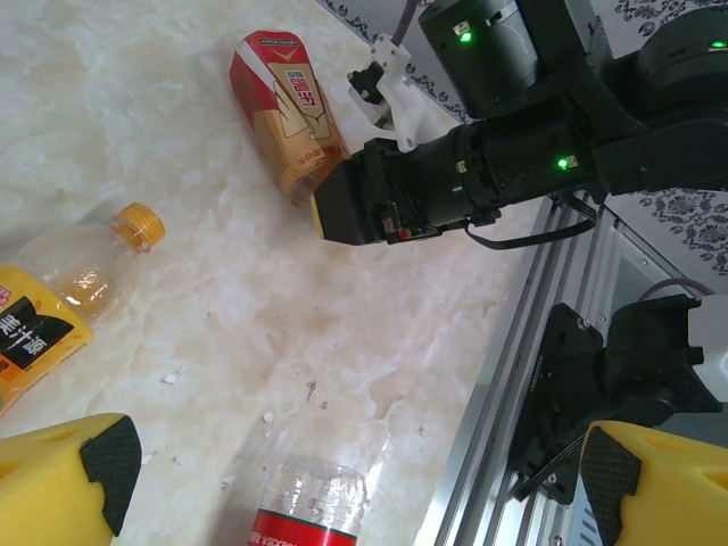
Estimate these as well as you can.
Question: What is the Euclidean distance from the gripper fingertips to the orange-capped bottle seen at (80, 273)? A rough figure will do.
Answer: 242 mm

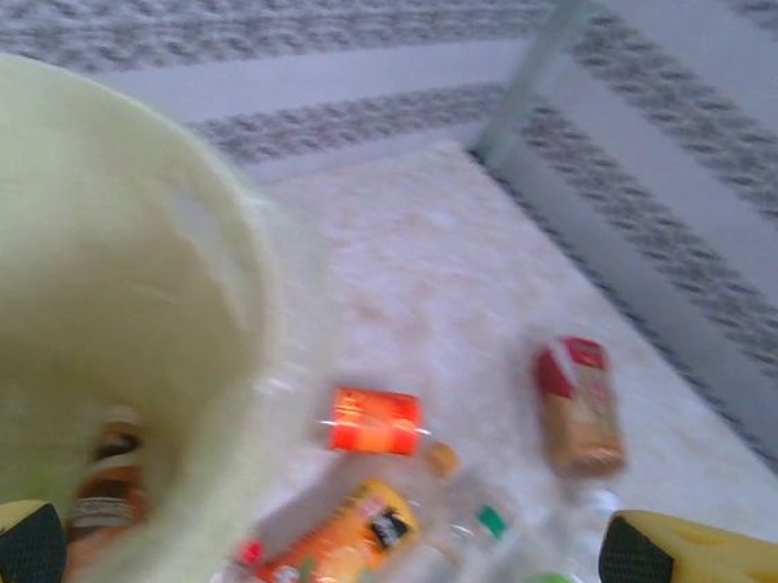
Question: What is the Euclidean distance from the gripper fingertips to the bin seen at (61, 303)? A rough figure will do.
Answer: 317 mm

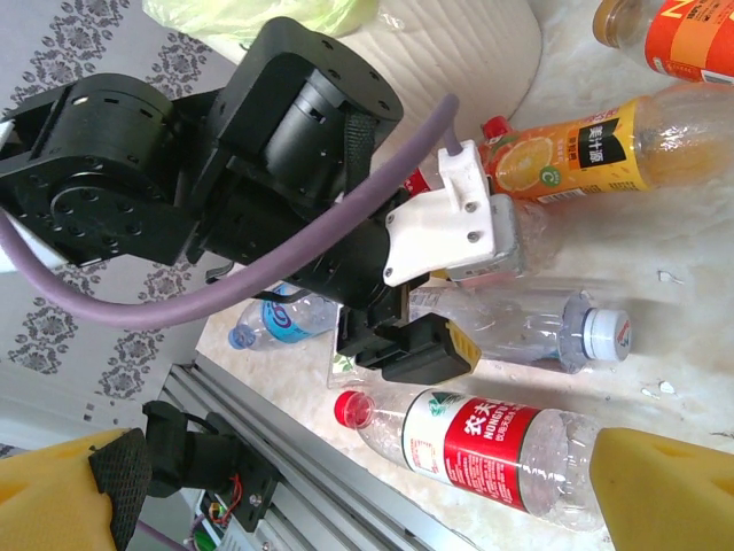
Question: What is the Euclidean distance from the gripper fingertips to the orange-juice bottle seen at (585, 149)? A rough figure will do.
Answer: 284 mm

